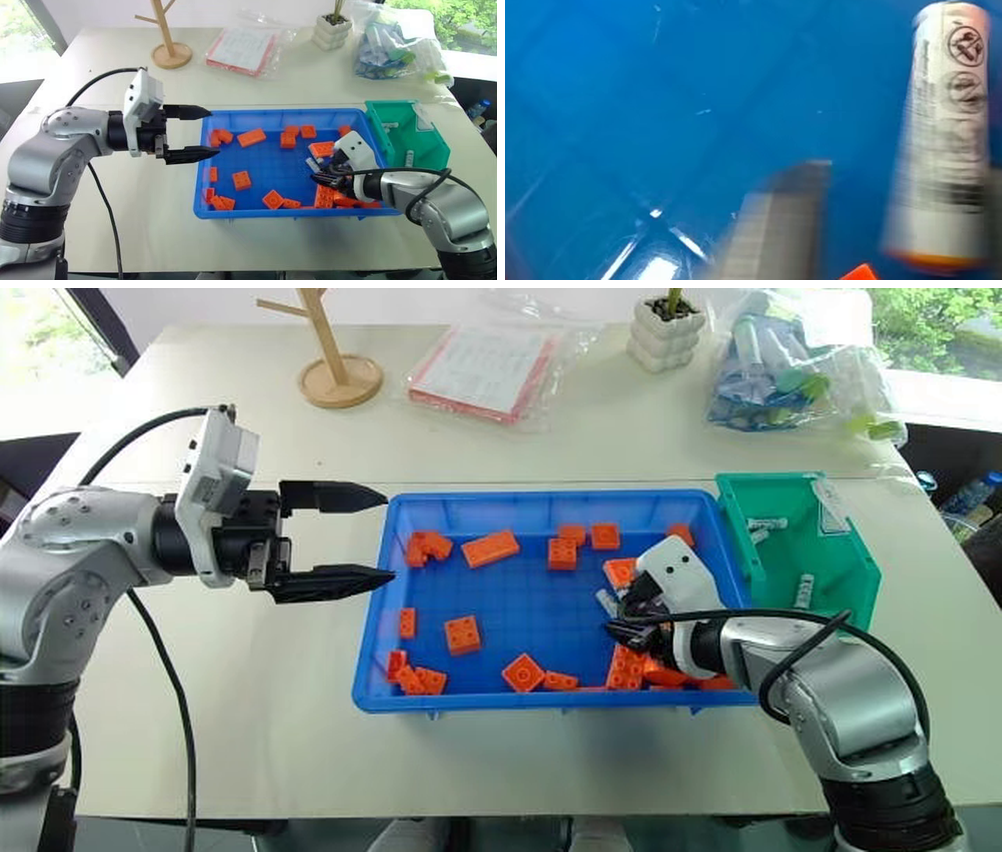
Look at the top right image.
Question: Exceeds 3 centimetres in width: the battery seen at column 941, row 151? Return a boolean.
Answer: False

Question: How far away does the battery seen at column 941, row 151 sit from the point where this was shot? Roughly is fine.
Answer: Roughly 0.10 metres

